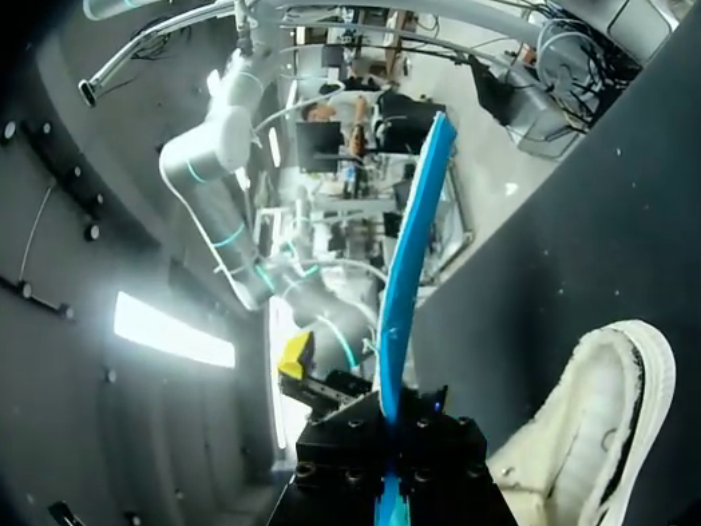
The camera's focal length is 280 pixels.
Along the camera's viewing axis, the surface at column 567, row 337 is 19.0 centimetres out.
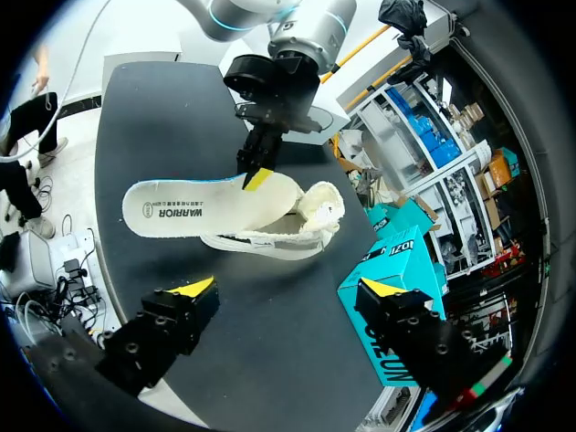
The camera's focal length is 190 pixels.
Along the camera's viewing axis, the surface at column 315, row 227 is 30.2 centimetres out.
